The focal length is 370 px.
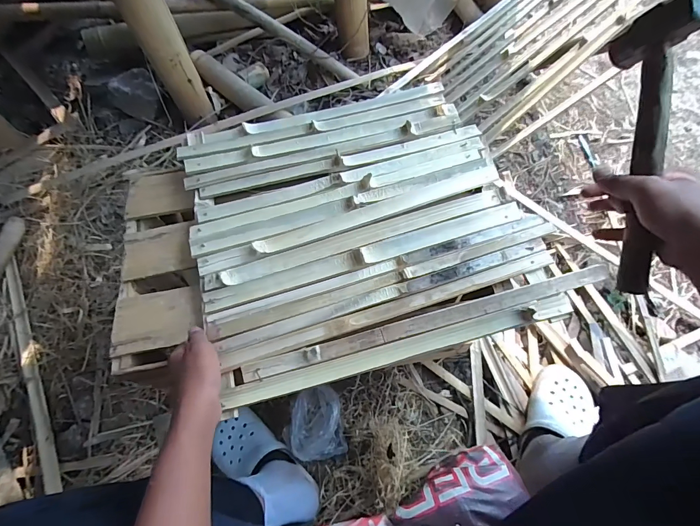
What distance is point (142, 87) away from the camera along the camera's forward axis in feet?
3.52

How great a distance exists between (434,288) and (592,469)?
27.8 cm

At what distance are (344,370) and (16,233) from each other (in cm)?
95.5

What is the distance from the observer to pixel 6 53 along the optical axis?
1.14 metres

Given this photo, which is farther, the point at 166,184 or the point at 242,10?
the point at 242,10

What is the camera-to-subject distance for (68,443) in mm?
742

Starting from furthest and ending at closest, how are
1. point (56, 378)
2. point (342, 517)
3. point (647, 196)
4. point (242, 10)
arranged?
point (242, 10), point (56, 378), point (342, 517), point (647, 196)

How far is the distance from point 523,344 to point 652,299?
0.35 m

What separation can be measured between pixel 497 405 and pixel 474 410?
50 mm

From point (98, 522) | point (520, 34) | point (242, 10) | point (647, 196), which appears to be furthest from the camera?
point (242, 10)

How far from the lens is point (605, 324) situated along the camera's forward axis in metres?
0.82

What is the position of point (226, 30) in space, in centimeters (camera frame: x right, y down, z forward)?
(-39.0, -73.5, 116.1)

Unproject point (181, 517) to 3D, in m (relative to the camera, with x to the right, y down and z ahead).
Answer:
(-0.152, 0.230, 0.331)

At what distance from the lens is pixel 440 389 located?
2.654 ft

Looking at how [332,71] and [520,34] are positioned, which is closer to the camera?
[520,34]

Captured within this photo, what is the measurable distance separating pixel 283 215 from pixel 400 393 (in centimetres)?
47.8

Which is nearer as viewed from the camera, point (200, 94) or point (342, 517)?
point (342, 517)

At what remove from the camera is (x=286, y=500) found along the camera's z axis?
0.63 metres

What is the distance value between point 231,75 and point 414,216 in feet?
2.72

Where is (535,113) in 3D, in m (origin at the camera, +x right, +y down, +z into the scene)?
(0.564, -0.454, 1.112)

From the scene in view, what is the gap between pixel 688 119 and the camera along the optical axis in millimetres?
1129

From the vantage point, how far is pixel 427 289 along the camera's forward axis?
524 mm

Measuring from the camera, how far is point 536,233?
0.55 meters
